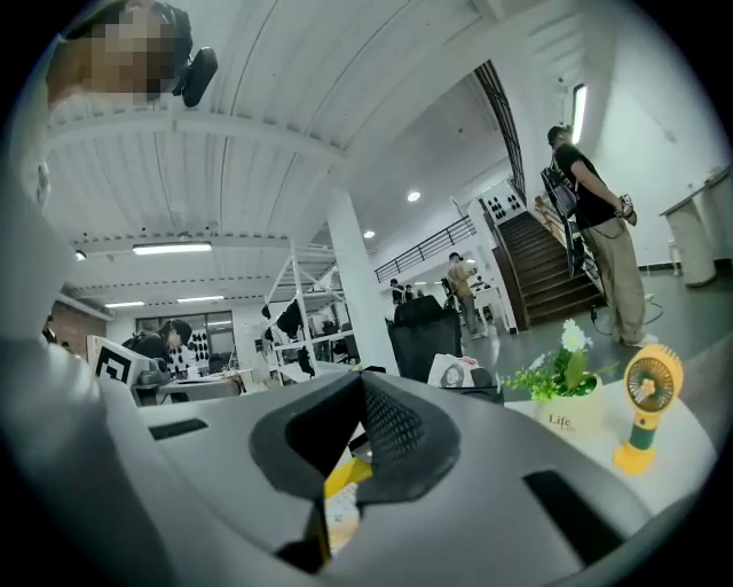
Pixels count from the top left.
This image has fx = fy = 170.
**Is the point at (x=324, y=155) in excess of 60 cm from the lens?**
Yep

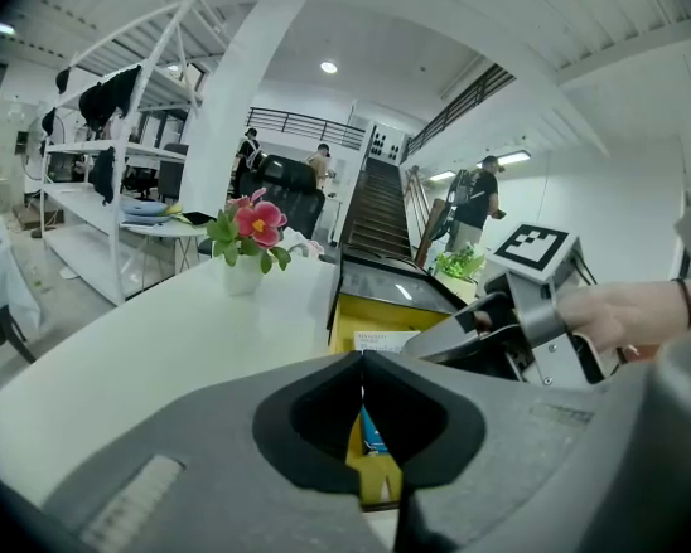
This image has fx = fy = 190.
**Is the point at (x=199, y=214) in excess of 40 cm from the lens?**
Yep

